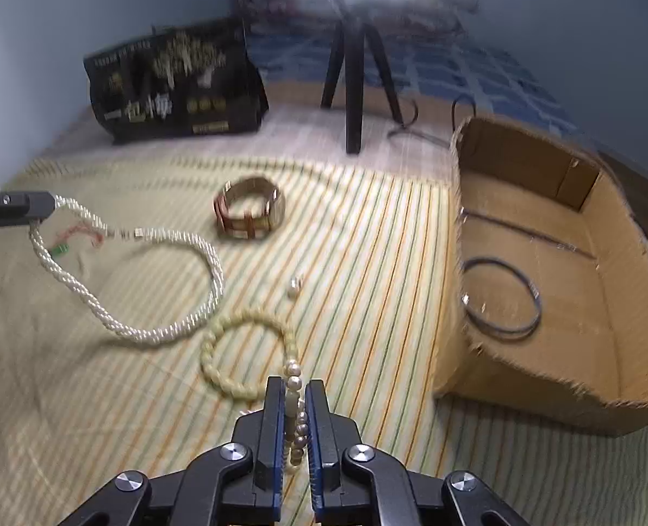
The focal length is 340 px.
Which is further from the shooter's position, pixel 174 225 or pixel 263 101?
pixel 263 101

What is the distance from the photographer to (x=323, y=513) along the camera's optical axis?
0.056m

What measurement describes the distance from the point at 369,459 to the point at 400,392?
119 millimetres

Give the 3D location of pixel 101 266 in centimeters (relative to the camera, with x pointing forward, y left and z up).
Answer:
(24.3, 19.0, 0.1)

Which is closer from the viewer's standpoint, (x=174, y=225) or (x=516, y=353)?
(x=516, y=353)

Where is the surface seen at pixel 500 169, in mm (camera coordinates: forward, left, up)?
(308, -186, 102)

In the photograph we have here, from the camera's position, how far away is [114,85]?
1.107 ft

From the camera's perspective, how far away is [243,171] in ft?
1.048

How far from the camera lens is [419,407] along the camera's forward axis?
17.2 cm

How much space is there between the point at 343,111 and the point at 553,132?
0.418 m

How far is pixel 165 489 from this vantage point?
55 mm

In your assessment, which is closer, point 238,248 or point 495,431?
point 495,431

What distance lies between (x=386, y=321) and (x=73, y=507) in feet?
0.777

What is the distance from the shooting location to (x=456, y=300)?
14.8cm

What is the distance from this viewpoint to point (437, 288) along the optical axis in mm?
227

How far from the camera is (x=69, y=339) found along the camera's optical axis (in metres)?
0.195

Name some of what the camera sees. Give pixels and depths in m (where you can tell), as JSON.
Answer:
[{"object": "pale bead bracelet", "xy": [249, 357]}, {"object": "brown-strap watch", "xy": [251, 215], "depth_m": 0.251}, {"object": "cardboard box", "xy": [613, 389]}, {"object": "twisted pearl necklace", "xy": [156, 332]}, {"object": "thin dark ring", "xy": [502, 297]}, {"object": "loose pearl", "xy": [295, 289], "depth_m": 0.223}]

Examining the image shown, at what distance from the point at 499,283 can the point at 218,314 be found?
20.3 centimetres
